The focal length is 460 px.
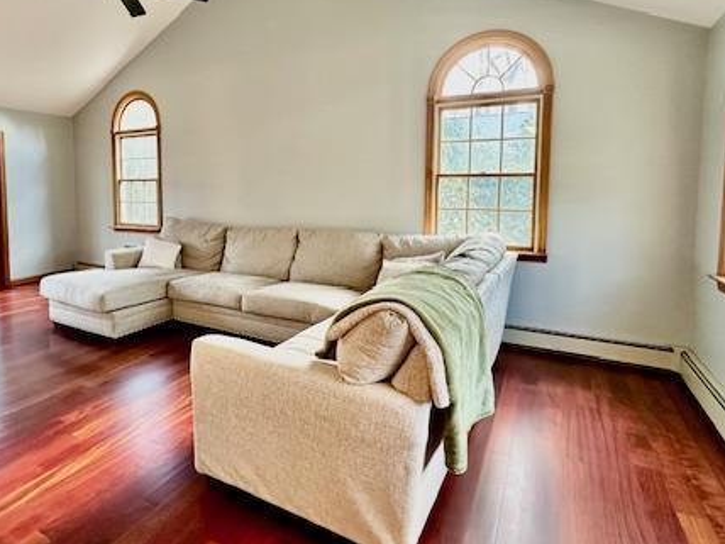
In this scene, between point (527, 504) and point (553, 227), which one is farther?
point (553, 227)

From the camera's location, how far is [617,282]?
369 centimetres

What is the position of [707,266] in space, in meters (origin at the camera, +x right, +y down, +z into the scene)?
(2.10, -0.07, 3.28)

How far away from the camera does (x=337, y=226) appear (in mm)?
4371

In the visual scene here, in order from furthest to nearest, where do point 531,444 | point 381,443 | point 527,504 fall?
point 531,444 → point 527,504 → point 381,443

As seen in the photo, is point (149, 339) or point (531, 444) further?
point (149, 339)

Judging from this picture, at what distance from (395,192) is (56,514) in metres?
3.23

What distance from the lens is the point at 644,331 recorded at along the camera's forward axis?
145 inches

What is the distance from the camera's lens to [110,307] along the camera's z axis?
3.52 m

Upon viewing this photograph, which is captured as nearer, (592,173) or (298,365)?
(298,365)

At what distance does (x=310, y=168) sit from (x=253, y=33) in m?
1.54

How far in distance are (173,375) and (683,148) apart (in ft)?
12.4

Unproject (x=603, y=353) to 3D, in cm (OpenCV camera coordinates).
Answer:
(171, 56, 380)

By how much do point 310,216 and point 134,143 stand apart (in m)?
2.74

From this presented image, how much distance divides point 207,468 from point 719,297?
2.98 meters

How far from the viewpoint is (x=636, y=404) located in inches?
125

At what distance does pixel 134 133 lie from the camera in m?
5.26

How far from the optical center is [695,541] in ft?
6.71

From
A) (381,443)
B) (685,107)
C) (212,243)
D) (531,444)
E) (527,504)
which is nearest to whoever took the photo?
(381,443)

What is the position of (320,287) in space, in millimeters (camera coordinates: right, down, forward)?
(-373, 110, 3888)

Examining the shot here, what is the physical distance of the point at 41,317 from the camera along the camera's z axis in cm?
417

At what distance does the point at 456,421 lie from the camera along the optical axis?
1.72 meters

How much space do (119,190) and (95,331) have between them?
8.79 ft
